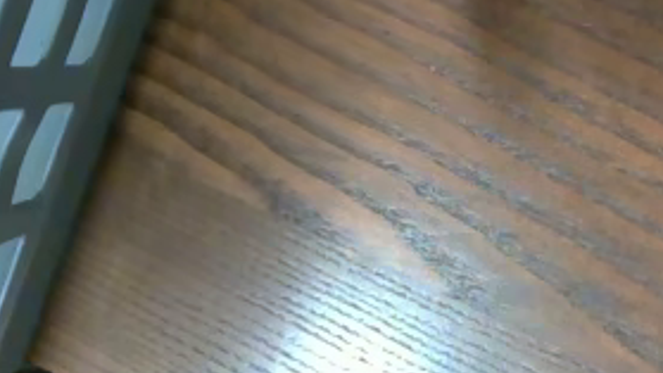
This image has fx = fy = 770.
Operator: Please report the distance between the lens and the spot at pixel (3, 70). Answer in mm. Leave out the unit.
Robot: 163
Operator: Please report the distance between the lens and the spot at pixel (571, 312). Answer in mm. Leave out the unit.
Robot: 219
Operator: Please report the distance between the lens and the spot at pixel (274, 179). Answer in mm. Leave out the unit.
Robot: 239
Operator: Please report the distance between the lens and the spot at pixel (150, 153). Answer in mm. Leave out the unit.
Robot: 249
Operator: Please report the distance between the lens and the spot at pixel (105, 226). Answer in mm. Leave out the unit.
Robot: 256
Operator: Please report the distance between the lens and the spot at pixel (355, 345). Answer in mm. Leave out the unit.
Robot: 238
